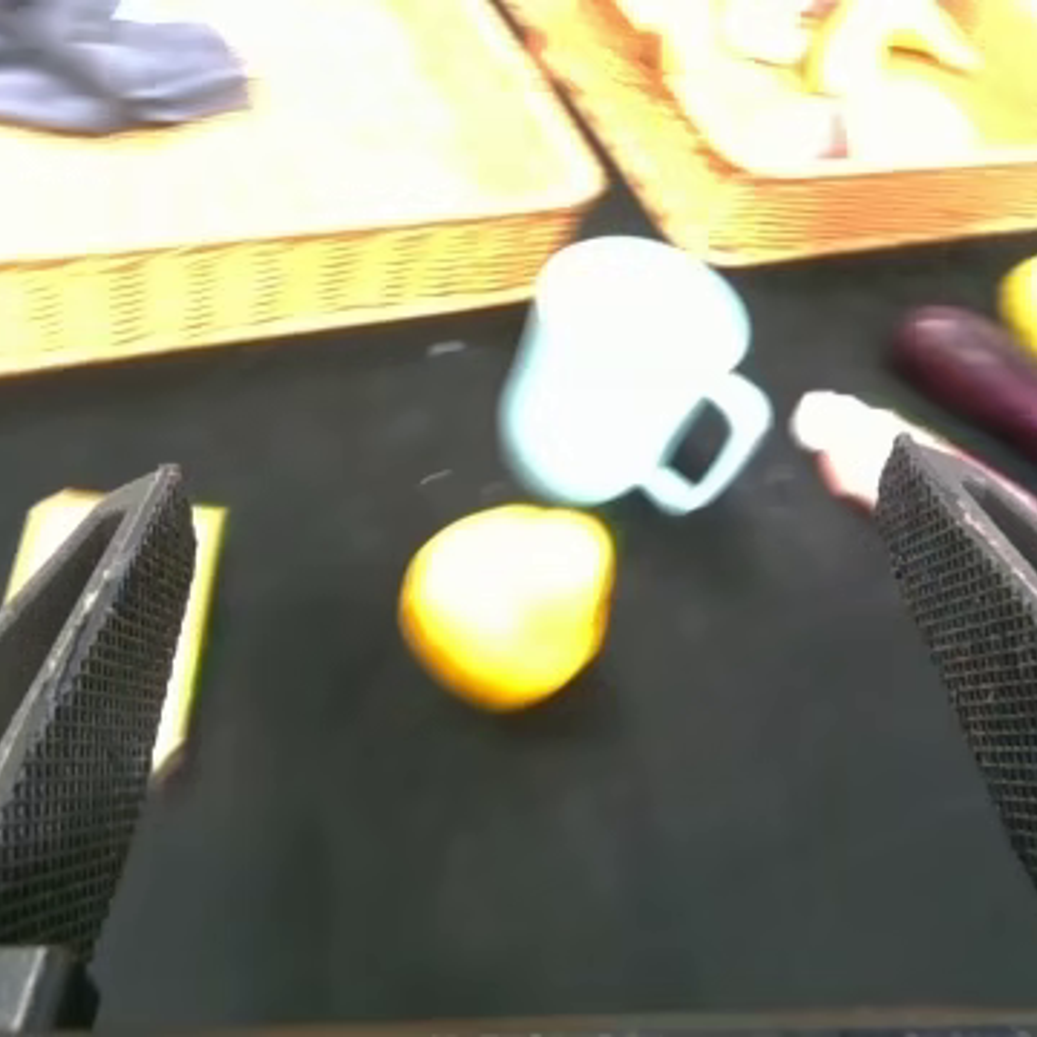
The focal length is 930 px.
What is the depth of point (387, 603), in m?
0.372
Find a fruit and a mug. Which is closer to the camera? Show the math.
Fruit: at (508, 586), depth ≈ 31.7 cm
Mug: at (635, 335), depth ≈ 40.7 cm
Compare the depths: 31.7 < 40.7
Closer to the camera: fruit
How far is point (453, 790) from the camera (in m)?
0.335
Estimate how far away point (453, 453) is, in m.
0.424
